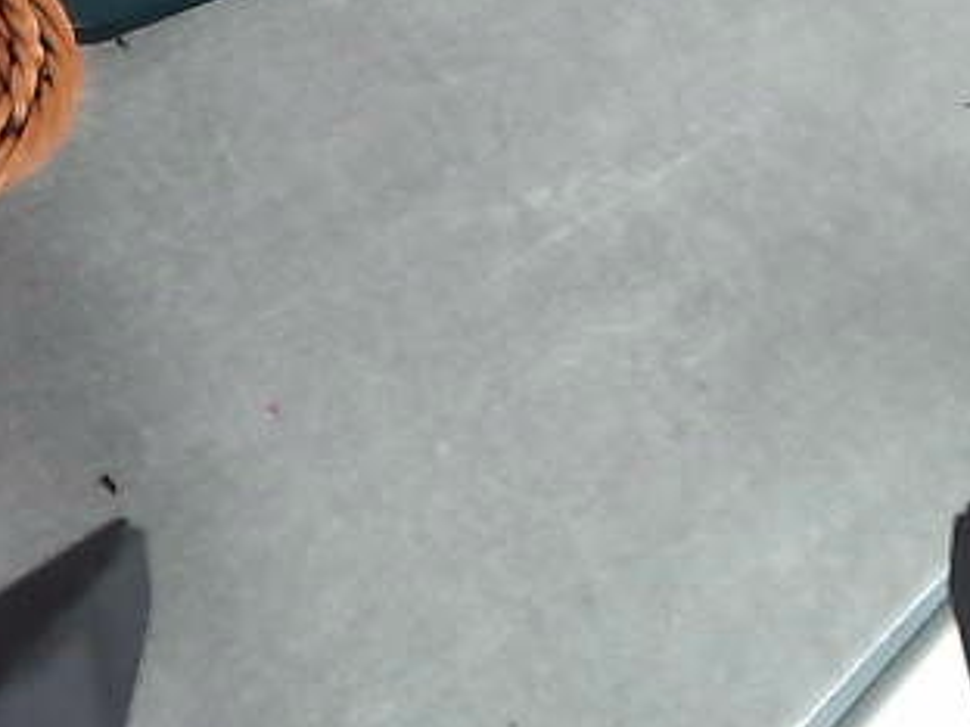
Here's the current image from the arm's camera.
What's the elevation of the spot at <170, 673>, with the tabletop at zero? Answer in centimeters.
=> Its height is 0.0 centimetres.
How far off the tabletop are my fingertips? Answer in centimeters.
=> The tips are 22.6 centimetres up.
